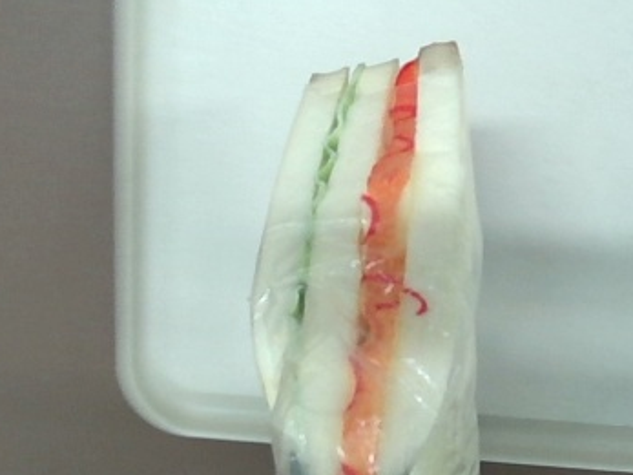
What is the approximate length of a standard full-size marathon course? Approximately 42.2 kilometres.
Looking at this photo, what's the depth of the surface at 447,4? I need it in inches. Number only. 11.7
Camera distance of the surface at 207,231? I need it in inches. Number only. 13.1
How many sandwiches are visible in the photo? There is one sandwich visible.
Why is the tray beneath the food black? The tray is not black; it is white or very pale in colour.
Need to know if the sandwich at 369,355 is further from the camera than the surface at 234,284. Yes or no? no
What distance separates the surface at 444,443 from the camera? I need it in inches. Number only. 6.2
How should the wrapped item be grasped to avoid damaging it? It should be gripped gently and evenly, as it appears soft and could easily be crushed.
